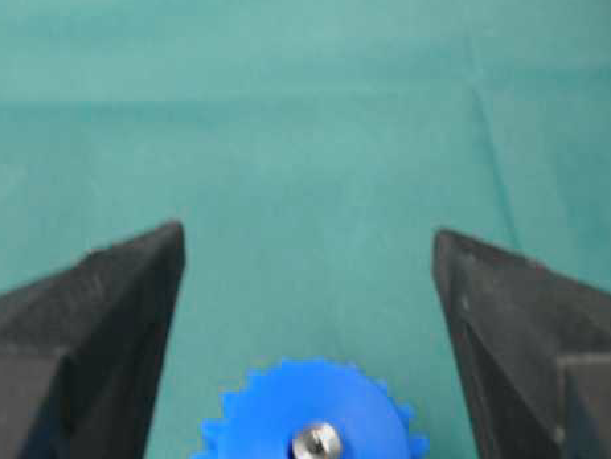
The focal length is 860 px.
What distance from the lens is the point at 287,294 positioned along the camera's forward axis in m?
0.290

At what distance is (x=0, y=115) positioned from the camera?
330 mm

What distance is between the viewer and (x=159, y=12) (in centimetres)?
36.3

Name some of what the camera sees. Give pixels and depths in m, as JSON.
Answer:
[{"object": "shaft", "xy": [316, 446], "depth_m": 0.215}]

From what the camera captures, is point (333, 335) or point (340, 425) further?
point (333, 335)

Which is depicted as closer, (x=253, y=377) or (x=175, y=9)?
(x=253, y=377)

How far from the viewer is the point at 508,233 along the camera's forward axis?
1.001ft

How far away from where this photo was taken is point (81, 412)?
0.105 m

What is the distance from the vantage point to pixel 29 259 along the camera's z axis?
0.969 ft

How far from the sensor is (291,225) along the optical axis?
305 millimetres

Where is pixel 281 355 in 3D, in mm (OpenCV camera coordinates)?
(-8, 40, 278)

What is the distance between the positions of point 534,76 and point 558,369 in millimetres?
265

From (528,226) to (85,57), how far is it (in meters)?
0.187

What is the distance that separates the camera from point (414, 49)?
35.4cm

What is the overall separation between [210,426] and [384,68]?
0.579 ft

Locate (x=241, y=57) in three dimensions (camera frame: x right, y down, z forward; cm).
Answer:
(-2.6, -7.0, 35.0)

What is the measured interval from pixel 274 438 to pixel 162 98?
0.165m

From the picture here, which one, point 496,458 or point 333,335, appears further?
point 333,335
